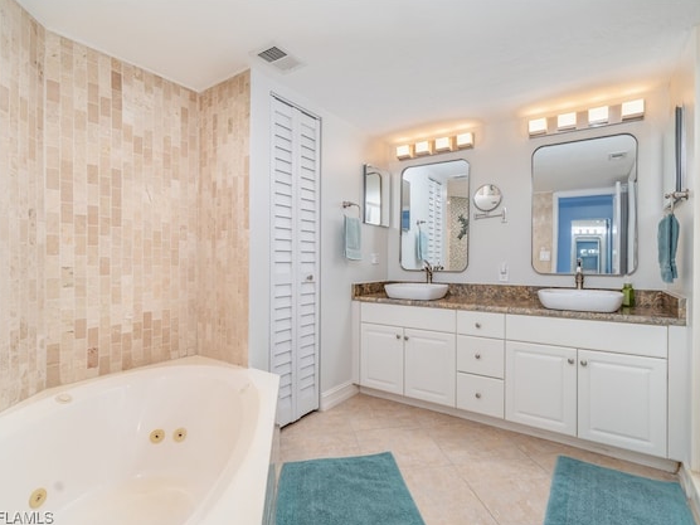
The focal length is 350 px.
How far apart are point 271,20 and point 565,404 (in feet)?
8.33

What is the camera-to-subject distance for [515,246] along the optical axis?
2659 millimetres

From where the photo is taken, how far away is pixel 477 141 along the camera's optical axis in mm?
2838

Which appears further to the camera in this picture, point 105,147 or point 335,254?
point 335,254

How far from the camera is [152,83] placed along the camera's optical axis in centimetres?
217

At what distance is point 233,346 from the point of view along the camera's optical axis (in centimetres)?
216

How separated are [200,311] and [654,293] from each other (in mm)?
2924

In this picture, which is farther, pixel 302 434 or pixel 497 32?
pixel 302 434

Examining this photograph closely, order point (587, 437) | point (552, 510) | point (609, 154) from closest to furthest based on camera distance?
point (552, 510) → point (587, 437) → point (609, 154)

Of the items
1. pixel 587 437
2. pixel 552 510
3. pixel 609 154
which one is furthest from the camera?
pixel 609 154

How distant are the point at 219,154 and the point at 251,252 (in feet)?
2.24

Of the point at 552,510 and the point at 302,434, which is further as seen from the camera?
the point at 302,434

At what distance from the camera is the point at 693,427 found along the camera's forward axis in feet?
5.19

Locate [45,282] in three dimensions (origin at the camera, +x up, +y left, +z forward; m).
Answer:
(-0.10, 1.46, 1.79)

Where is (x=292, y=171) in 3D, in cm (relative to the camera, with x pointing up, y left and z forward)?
(60, 37, 235)

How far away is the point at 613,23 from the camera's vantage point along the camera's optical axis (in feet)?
5.14

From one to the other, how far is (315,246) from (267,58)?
1169 millimetres

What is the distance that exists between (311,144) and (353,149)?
0.51 m

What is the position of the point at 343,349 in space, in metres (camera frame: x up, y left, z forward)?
(-0.69, 0.05, 2.79)

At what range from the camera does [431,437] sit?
2.19 metres

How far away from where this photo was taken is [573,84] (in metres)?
2.12

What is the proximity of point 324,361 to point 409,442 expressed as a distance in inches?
32.2

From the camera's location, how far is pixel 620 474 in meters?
1.75
